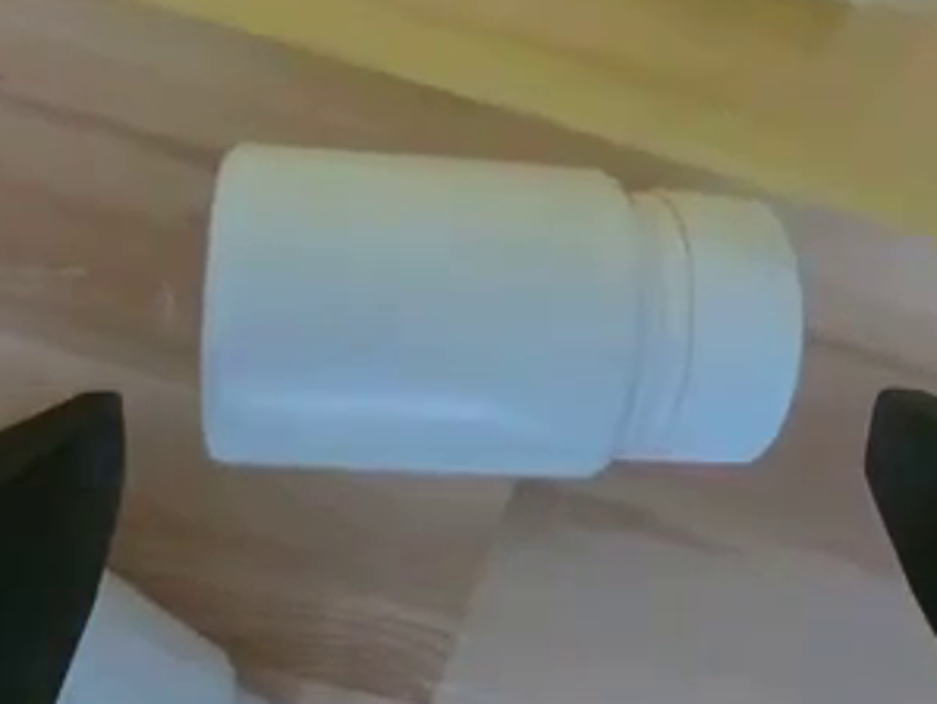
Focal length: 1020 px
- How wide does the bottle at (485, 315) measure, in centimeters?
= 3.7
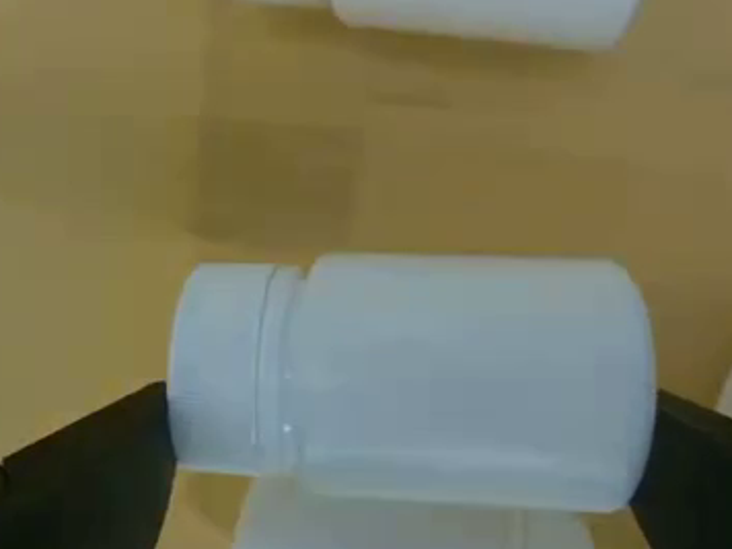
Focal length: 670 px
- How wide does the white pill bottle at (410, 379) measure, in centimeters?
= 3.5
